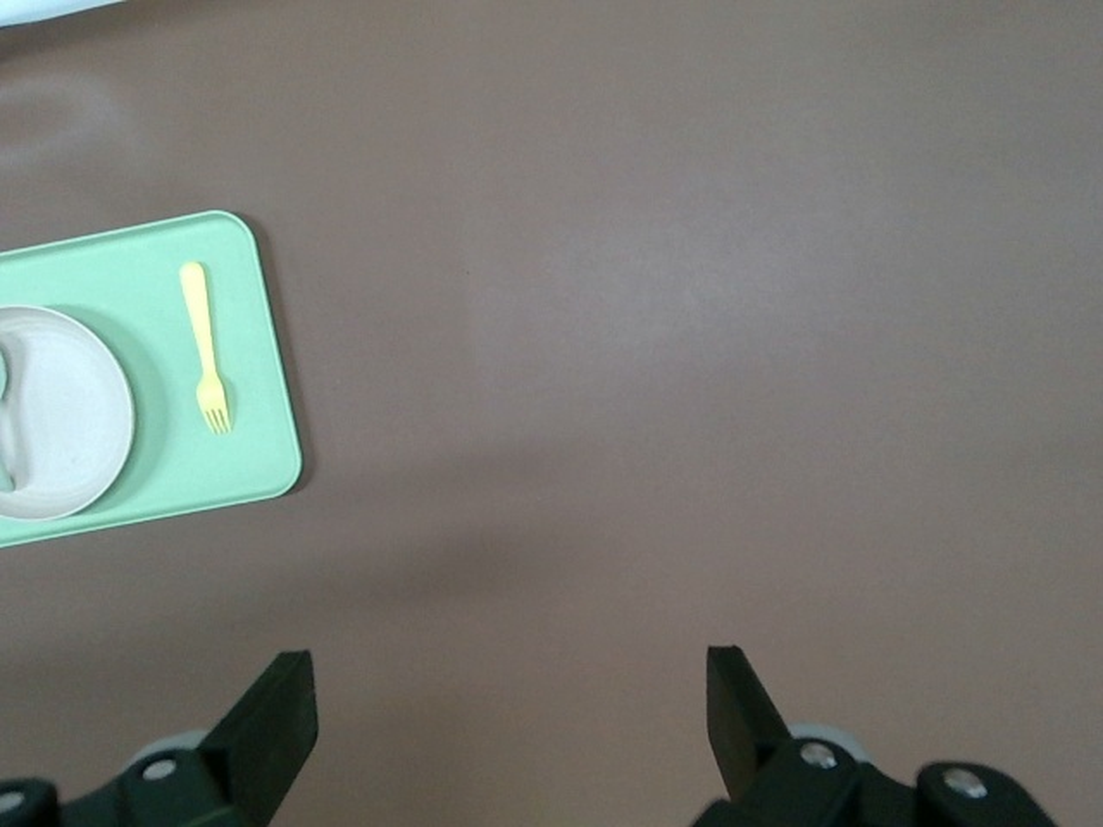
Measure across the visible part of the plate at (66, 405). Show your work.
Actual size ≈ 18.6 cm
Opposite edges: (67, 316), (67, 516)
Size in the image = 516 − 316 = 200 px
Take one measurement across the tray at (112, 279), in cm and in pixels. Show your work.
Actual size ≈ 26.7 cm
Opposite edges: (102, 234), (154, 517)
Size in the image = √((154 − 102)² + (517 − 234)²) = 288 px
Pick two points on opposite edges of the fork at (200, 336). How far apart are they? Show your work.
Actual size ≈ 15.7 cm
Opposite edges: (188, 262), (217, 432)
Size in the image = √((217 − 188)² + (432 − 262)²) = 172 px
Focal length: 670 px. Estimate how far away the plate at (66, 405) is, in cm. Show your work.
Distance from the camera = focal length × actual size ÷ size in the image = 670 × 18.6 ÷ 200 = 62.3 cm
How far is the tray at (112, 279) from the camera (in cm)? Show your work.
Distance from the camera = focal length × actual size ÷ size in the image = 670 × 26.7 ÷ 288 = 62.1 cm
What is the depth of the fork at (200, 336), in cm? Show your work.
Distance from the camera = focal length × actual size ÷ size in the image = 670 × 15.7 ÷ 172 = 61.2 cm
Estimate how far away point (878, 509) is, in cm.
60.8
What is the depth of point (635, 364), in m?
0.604
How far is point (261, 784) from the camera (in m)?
0.121
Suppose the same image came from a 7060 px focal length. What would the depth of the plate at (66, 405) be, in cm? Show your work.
Distance from the camera = focal length × actual size ÷ size in the image = 7060 × 18.6 ÷ 200 = 656.6 cm
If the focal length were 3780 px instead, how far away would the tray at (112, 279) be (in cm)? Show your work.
Distance from the camera = focal length × actual size ÷ size in the image = 3780 × 26.7 ÷ 288 = 350.4 cm
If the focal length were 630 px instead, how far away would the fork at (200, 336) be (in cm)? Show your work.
Distance from the camera = focal length × actual size ÷ size in the image = 630 × 15.7 ÷ 172 = 57.5 cm
